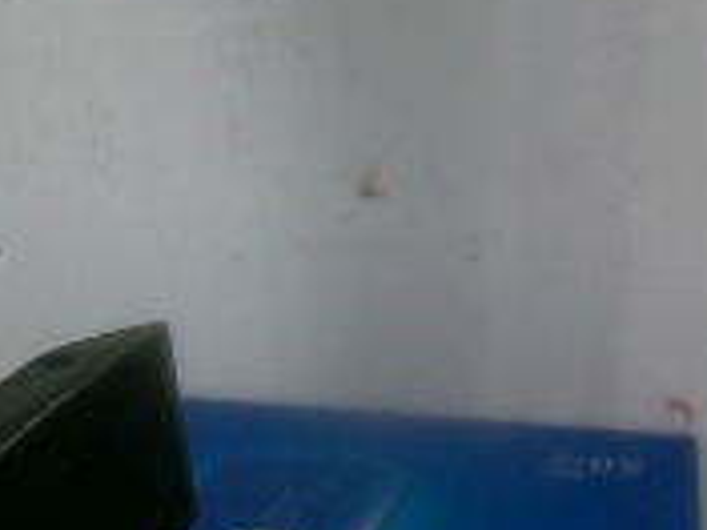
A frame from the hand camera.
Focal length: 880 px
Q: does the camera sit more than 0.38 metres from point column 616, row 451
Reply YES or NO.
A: NO
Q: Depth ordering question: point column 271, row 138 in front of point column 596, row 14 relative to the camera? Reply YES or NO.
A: NO
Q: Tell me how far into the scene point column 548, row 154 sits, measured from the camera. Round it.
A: 0.29 metres
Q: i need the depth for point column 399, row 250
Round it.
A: 0.31 metres
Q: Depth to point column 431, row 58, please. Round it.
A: 0.29 metres
